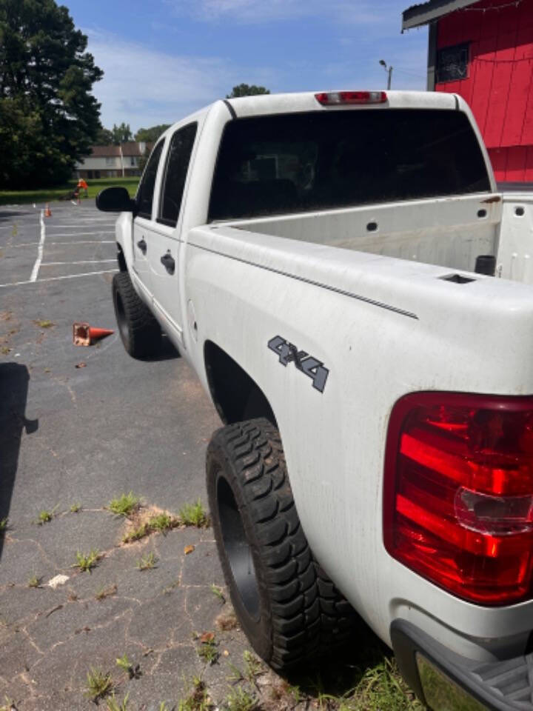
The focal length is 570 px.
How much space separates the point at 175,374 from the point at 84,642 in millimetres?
3007

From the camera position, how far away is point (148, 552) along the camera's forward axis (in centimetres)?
283

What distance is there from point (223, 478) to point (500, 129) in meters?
8.50

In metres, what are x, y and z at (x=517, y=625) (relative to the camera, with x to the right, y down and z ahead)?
(0.52, 0.56, 1.17)

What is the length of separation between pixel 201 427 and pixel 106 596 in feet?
5.52

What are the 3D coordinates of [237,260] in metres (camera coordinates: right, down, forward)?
(-0.11, -0.36, 2.13)

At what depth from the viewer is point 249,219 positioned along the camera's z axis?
2865mm

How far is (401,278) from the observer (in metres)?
1.26

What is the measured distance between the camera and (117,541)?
292 cm

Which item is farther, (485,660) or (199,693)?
(199,693)

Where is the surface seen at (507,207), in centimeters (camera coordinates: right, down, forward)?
(142, -87, 333)

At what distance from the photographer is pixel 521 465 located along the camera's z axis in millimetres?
1069

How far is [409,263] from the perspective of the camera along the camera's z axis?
4.75ft

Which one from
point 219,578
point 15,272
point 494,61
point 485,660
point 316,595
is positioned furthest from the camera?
point 15,272

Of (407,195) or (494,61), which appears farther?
(494,61)

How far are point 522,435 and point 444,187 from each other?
2581 mm

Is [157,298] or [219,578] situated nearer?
[219,578]

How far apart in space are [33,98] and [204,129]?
56.8 m

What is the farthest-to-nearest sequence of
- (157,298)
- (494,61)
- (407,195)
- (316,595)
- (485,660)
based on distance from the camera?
(494,61), (157,298), (407,195), (316,595), (485,660)

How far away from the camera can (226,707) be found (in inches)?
78.3

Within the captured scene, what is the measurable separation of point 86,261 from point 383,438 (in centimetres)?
1107

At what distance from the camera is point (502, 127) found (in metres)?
8.66

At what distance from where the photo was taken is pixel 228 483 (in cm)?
210
